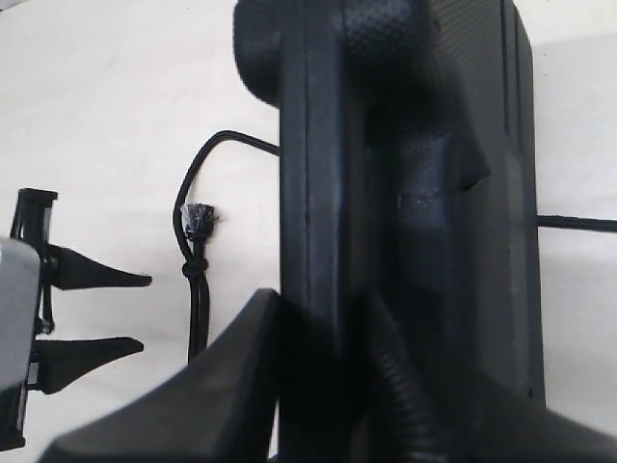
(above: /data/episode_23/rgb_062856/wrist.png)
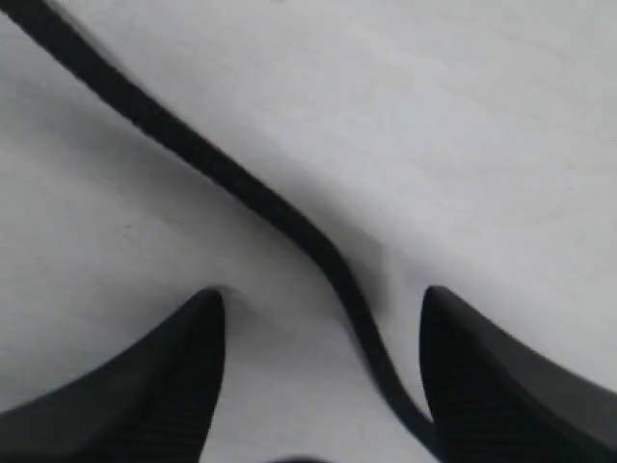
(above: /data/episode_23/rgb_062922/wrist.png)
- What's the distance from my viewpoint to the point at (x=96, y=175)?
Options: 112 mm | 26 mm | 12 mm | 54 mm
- 112 mm
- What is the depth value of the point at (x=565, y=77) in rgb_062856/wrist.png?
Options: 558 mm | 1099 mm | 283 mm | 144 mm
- 283 mm
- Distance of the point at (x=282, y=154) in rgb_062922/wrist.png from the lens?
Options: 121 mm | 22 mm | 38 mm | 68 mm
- 121 mm
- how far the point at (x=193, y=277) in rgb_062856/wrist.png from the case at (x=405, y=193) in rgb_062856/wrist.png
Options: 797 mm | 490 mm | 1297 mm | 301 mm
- 301 mm
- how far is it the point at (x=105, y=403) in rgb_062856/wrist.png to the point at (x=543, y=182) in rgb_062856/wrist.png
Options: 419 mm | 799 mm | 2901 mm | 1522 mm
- 419 mm
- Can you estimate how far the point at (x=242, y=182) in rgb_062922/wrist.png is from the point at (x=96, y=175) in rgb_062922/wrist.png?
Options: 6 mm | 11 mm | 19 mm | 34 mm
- 34 mm
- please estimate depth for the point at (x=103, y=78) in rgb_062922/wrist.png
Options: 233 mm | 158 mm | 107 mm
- 107 mm
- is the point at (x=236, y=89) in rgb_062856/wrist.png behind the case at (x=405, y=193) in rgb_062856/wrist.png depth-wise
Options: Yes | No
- Yes
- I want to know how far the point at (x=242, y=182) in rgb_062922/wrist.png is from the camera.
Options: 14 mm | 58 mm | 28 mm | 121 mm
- 121 mm
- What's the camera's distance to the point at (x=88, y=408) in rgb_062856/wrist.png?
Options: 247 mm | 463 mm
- 463 mm
